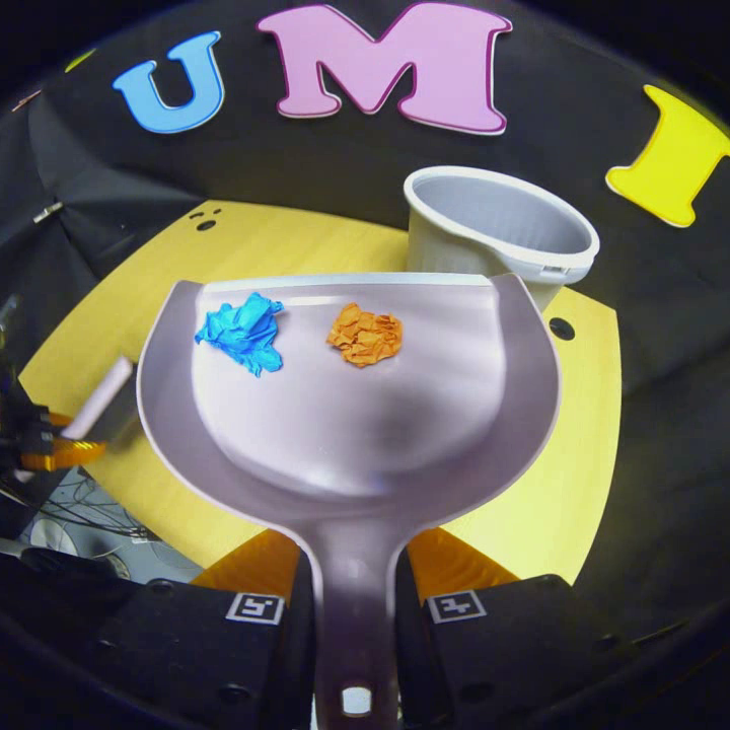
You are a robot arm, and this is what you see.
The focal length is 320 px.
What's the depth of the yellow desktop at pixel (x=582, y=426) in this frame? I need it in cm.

32.7 cm

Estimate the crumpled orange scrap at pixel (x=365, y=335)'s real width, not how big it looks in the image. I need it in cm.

3.8 cm

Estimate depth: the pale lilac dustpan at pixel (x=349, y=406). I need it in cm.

15.6 cm

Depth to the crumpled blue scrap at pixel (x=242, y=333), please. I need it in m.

0.162 m

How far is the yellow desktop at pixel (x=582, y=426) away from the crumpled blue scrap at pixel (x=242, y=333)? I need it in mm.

397 mm

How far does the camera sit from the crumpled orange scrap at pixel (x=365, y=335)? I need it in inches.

6.5 in

